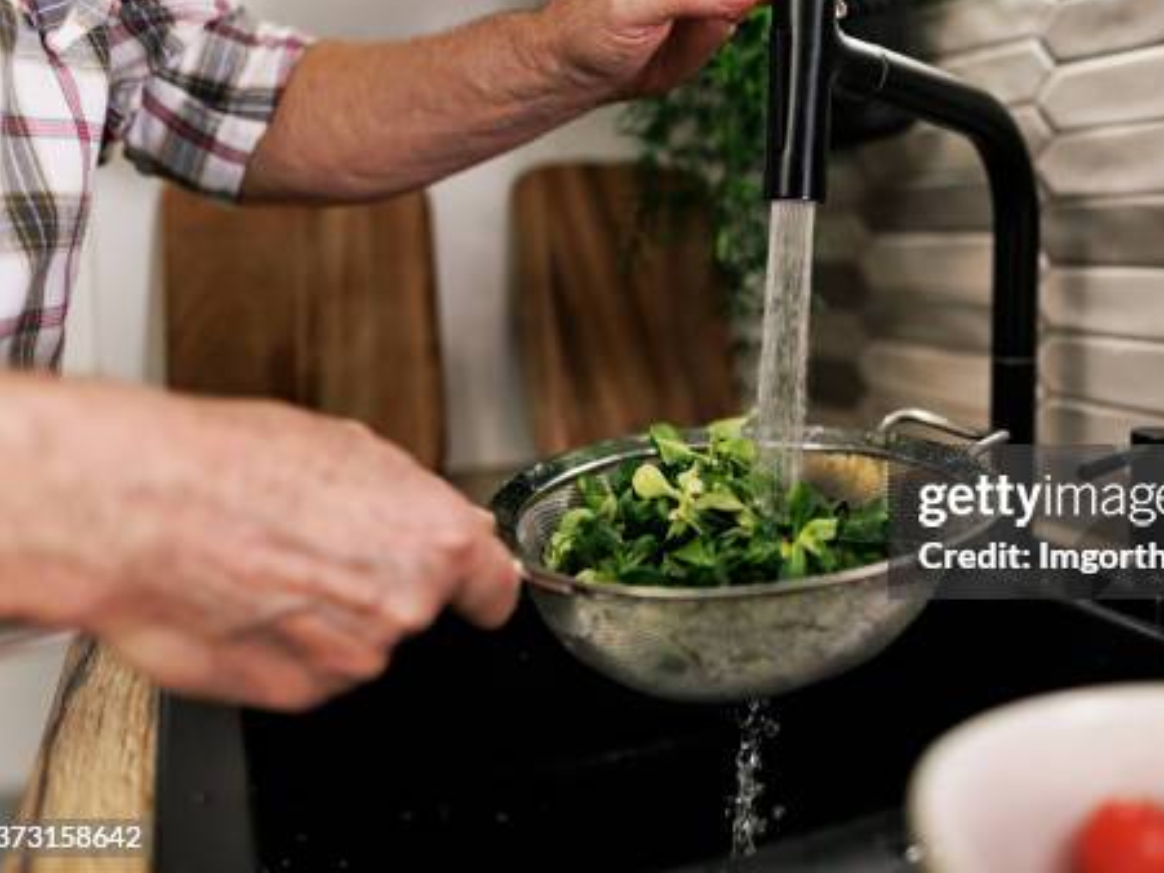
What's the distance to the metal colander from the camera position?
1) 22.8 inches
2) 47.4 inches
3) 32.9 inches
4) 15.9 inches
1

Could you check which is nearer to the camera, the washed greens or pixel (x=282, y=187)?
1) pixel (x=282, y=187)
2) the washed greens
2

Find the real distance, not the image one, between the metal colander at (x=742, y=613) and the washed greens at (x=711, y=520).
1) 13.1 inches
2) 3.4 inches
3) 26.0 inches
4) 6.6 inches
2

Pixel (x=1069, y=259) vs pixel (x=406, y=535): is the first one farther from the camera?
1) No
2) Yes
2

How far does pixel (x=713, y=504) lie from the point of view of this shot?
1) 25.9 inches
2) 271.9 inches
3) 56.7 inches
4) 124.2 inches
1

